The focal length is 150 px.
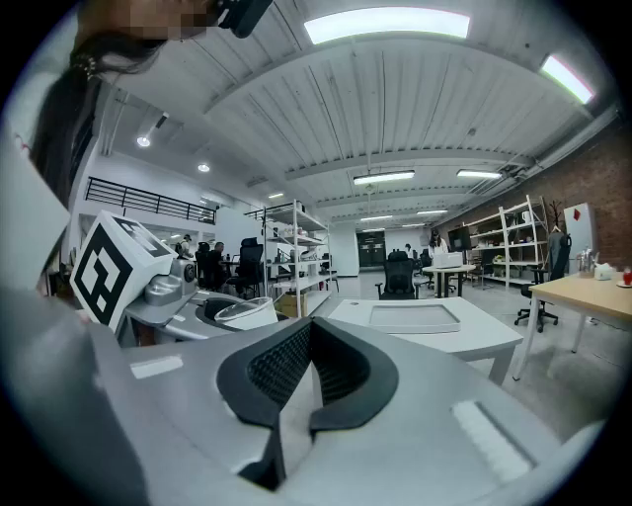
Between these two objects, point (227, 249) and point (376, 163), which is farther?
point (227, 249)

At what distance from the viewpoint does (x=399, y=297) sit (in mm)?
1455

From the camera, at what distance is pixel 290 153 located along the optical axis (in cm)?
175.5

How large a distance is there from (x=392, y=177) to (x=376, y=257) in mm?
3123

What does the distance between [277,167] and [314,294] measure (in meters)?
2.23

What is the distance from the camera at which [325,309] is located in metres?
2.22

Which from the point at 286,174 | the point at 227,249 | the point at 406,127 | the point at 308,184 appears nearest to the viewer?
the point at 406,127

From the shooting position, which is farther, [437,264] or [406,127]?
[437,264]

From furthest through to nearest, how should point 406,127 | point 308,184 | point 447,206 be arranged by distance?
1. point 447,206
2. point 308,184
3. point 406,127

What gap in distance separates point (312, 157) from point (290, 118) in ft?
2.37

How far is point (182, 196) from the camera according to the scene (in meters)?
3.97

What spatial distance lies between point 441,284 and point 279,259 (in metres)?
2.45

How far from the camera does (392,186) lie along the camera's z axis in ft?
9.14

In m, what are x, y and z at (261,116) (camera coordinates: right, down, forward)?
(-0.542, -1.292, 1.103)

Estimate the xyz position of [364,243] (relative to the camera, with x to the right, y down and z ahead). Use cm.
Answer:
(152.2, -19.3, 462.8)

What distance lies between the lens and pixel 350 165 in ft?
6.11

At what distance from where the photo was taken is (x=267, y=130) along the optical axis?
1312 mm

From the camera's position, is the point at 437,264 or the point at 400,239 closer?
the point at 437,264

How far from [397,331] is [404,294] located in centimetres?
146.8

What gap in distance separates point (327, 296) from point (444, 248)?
7.231 feet

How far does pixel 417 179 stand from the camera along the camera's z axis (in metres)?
2.41

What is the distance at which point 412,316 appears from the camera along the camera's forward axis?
17.20 inches

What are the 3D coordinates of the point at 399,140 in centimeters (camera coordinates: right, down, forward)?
(102.2, -135.3, 147.0)
